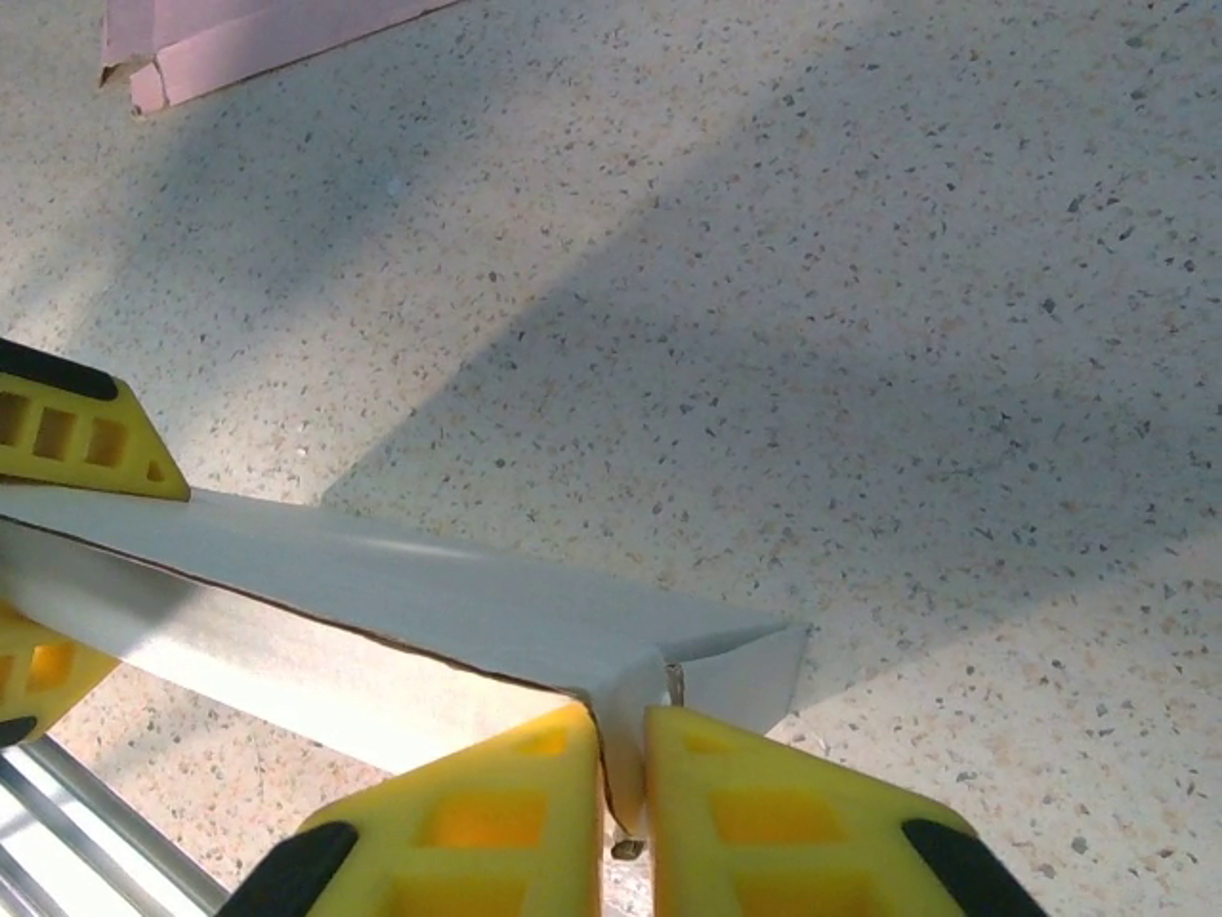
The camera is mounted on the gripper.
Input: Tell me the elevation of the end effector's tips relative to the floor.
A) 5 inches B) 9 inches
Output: A
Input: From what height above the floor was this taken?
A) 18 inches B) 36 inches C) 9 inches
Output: C
